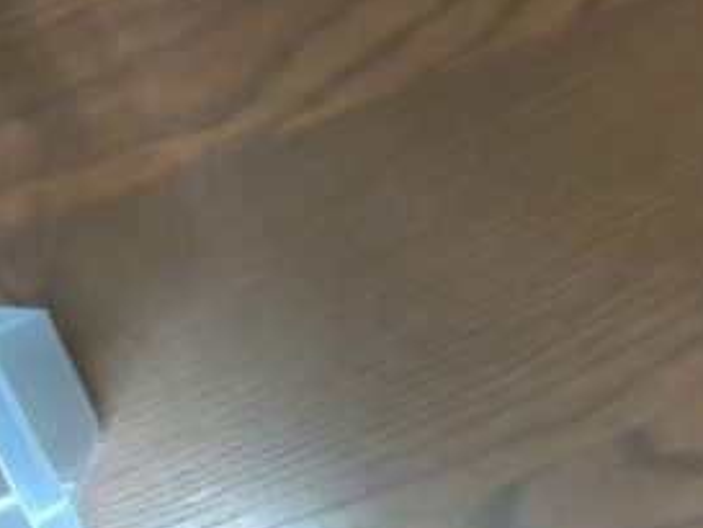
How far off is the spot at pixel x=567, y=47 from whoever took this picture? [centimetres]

About 36.4 centimetres

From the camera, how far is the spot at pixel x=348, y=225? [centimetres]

About 35.9 centimetres

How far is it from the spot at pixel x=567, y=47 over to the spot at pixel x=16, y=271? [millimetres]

About 254 millimetres

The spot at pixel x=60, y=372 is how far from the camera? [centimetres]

About 33.8 centimetres

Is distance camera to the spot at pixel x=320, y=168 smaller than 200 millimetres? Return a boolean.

False

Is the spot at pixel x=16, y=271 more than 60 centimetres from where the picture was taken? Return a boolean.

False

